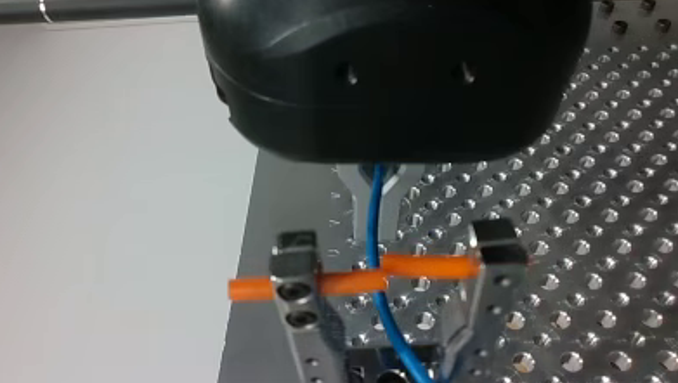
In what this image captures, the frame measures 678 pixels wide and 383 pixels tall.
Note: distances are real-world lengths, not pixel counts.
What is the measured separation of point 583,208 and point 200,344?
8.18 inches

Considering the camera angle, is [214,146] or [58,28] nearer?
[214,146]

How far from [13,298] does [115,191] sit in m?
0.083

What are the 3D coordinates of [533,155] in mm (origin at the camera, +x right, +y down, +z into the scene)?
(114, -21, 310)

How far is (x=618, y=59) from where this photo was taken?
0.367 m

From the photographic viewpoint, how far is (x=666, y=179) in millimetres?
290

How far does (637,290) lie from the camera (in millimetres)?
246

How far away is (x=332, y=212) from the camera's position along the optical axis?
290 millimetres

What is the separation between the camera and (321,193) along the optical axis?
0.300 meters

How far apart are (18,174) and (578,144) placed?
0.351m

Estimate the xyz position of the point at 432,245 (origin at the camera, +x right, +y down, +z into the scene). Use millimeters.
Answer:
(48, 28, 270)

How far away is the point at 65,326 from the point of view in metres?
0.262

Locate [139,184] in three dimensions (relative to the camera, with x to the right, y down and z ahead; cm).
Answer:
(-12.4, -0.4, 32.9)

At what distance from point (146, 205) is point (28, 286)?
0.247 ft

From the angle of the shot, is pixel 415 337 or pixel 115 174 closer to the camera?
pixel 415 337

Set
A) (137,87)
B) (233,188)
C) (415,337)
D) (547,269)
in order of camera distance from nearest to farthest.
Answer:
(415,337)
(547,269)
(233,188)
(137,87)

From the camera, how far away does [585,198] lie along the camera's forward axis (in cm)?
28.6

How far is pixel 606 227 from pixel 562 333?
2.71 inches

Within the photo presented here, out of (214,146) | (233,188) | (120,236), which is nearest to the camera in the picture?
(120,236)

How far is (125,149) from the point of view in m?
0.350

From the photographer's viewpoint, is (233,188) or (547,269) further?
(233,188)

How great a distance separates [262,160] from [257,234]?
58 mm

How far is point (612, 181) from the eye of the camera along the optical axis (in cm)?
29.2
